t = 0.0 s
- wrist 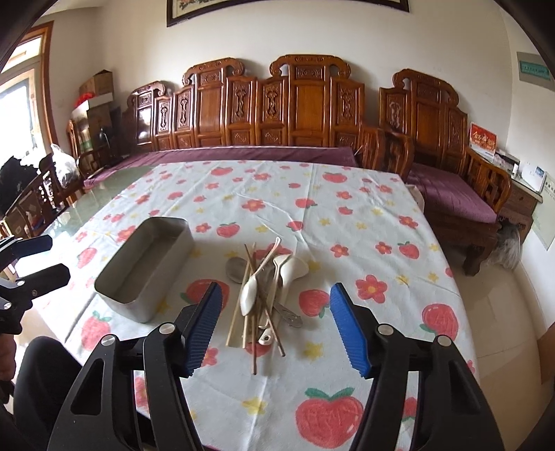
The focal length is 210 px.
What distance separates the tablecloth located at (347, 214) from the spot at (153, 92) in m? 1.878 metres
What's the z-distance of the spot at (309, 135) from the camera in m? 1.257 metres
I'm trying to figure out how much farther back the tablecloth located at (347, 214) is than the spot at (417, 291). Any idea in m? 0.179 metres
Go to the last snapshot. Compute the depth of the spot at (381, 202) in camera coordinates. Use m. 0.525 metres
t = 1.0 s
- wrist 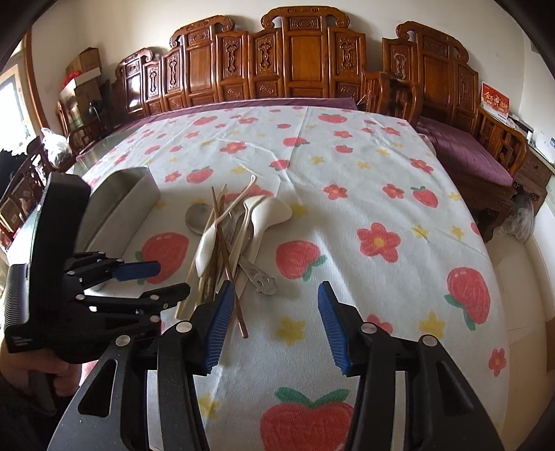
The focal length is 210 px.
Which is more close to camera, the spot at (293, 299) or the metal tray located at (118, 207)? the spot at (293, 299)
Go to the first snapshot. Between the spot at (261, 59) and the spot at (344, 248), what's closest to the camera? the spot at (344, 248)
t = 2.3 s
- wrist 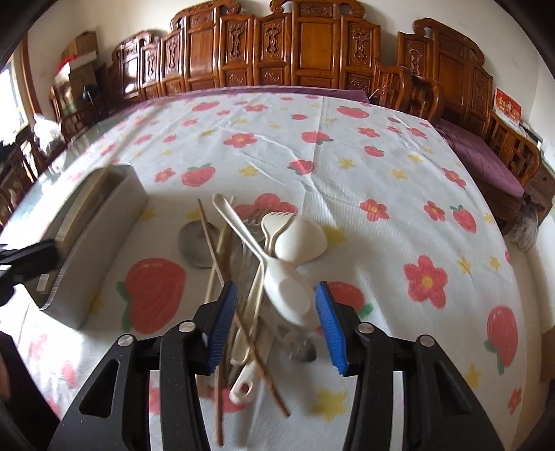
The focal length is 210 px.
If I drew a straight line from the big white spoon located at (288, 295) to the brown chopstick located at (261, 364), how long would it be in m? 0.054 metres
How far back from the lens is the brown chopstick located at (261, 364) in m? 0.131 metres
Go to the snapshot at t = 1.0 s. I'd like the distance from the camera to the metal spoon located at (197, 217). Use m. 0.279 metres
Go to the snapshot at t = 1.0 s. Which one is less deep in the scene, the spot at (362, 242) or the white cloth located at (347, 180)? the spot at (362, 242)
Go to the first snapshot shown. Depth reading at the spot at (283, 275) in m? 0.325 metres
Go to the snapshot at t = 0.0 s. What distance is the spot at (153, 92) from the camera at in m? 1.304 metres
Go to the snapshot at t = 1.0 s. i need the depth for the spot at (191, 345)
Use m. 0.070 metres
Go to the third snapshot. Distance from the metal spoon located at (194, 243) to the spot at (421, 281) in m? 0.228 metres
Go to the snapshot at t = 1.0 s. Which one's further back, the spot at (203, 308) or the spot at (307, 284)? the spot at (307, 284)
